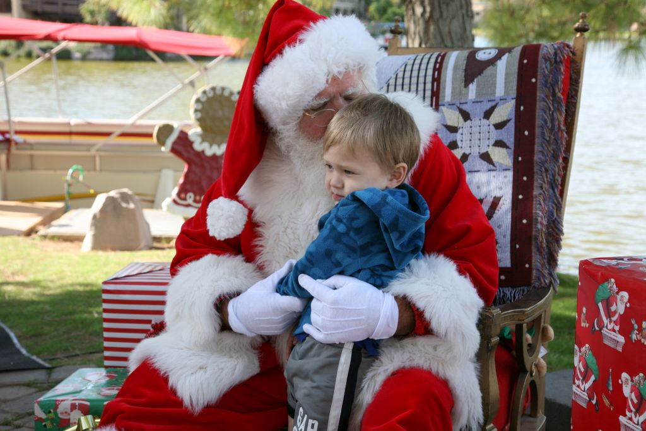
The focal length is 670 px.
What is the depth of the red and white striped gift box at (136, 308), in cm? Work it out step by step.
Edge pixels: (127, 265), (126, 367)
Physical size ≈ 37.4 cm
Size in the image = √((127 - 126)² + (367 - 265)²) = 102 px
Depth = focal length × physical size / size in the image = 670 × 37.4 / 102 = 245.7 cm
